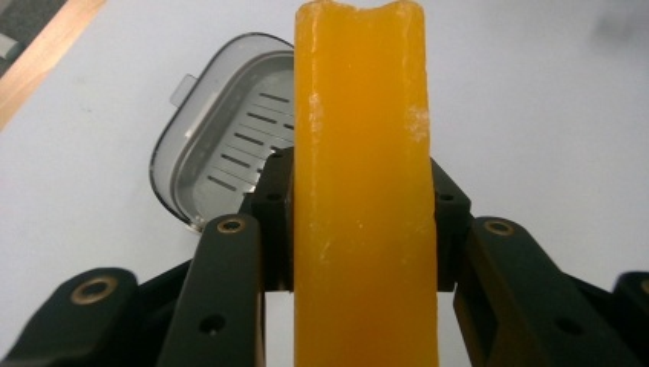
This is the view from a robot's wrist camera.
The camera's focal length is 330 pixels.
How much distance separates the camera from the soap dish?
approximately 20.7 cm
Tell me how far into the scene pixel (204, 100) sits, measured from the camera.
approximately 19.3 cm
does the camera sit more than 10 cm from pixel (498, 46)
yep
